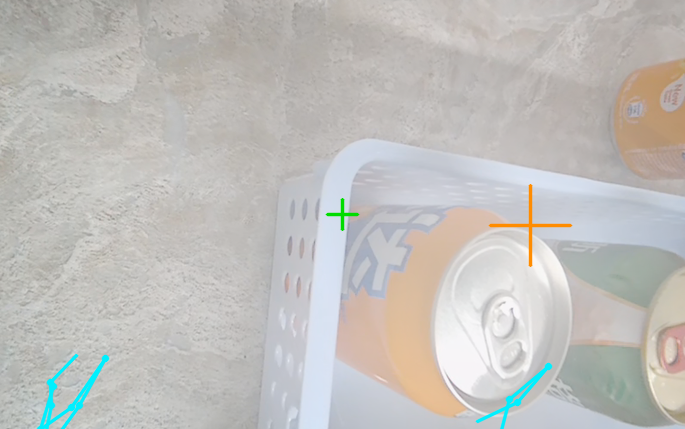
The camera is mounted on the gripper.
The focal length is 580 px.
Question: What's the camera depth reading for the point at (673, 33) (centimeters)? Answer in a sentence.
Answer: The point at (673, 33) lies at roughly 39.0 cm from the camera.

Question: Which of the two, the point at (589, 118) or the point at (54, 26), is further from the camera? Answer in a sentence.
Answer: As for the point at (589, 118) and the point at (54, 26), the farther away is the point at (589, 118).

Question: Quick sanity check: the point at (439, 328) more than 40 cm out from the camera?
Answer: No.

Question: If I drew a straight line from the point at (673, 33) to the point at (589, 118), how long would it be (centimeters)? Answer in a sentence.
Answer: As the crow flies, the point at (673, 33) to the point at (589, 118) is 9.5 cm.

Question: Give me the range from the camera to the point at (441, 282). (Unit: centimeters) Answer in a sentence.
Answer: From the viewpoint of this photo, the point at (441, 282) is 17.2 cm away.

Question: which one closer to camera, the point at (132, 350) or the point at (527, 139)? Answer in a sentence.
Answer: Of the point at (132, 350) and the point at (527, 139), the shallower in depth is the point at (132, 350).

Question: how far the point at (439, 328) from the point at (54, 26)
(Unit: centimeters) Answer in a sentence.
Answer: A string stretched from the point at (439, 328) to the point at (54, 26) would measure 18.2 cm.

